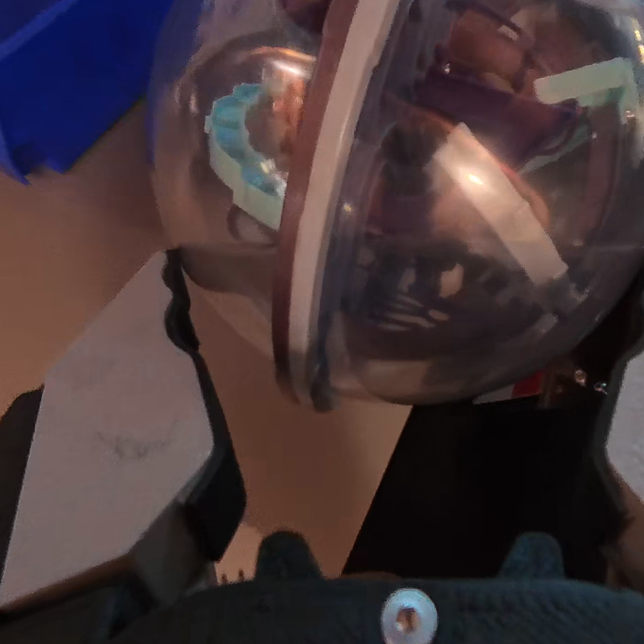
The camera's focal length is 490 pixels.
point x=406, y=212 depth (centimeters) = 9.2
depth offset point x=470, y=330 relative to point x=225, y=600 (centimeters) = 4.7
point x=402, y=72 depth (from camera) (centimeters) = 8.5
point x=454, y=228 depth from viewpoint (centimeters) = 9.3
depth of point x=180, y=321 (centimeters) = 10.7
